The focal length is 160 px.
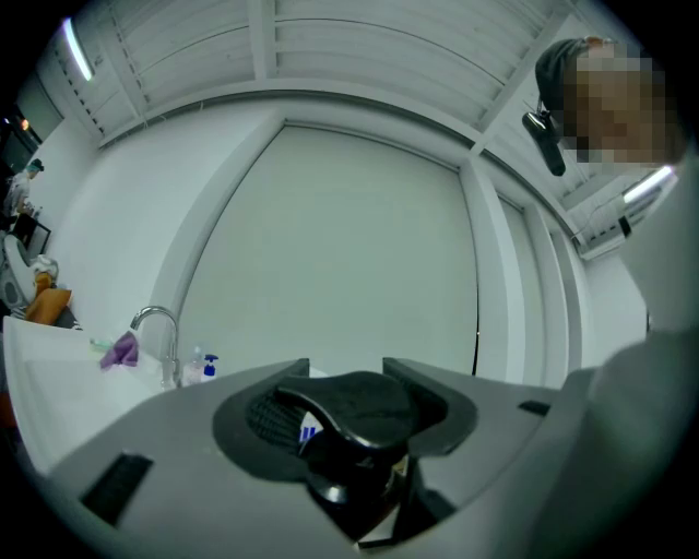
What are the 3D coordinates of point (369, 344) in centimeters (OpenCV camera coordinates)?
(9.6, 27.1, 66.4)

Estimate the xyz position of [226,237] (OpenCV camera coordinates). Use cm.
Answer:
(-58.2, -20.9, 68.3)

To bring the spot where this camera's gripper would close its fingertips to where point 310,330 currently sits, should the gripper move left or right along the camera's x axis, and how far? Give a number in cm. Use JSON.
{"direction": "left", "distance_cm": 15.3}

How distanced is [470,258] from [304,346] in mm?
1066

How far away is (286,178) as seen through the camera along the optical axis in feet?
2.730

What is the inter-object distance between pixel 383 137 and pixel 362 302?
4.289ft

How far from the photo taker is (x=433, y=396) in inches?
2.39

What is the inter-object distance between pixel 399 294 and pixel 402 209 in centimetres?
51.5

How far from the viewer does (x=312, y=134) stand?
0.993 m

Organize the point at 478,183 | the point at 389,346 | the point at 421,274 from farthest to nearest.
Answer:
1. the point at 478,183
2. the point at 421,274
3. the point at 389,346

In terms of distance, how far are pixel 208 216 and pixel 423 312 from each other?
3.764 ft

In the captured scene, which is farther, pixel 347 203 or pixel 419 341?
pixel 347 203

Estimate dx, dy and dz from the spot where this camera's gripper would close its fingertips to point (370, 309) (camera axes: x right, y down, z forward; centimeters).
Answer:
(9.6, 7.4, 59.5)

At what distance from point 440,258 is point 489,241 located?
1.216ft

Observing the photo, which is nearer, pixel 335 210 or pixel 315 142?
pixel 335 210

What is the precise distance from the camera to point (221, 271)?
63.8 cm

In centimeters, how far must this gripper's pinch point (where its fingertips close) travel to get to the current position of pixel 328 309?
57.6

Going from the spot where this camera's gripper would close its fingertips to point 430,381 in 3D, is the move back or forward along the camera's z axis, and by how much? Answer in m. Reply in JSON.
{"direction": "back", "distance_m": 0.039}

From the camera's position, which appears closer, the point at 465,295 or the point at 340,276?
the point at 340,276

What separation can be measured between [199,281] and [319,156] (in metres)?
1.005

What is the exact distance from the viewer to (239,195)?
755 millimetres

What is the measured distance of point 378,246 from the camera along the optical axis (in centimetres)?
79.7

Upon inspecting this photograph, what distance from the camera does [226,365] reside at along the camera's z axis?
1.770 feet

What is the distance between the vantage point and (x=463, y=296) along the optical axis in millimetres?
808

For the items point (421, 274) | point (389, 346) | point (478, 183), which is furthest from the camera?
point (478, 183)

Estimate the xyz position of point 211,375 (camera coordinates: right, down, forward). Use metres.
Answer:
(-0.357, 0.250, 0.325)

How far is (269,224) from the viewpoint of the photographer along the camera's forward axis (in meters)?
0.737
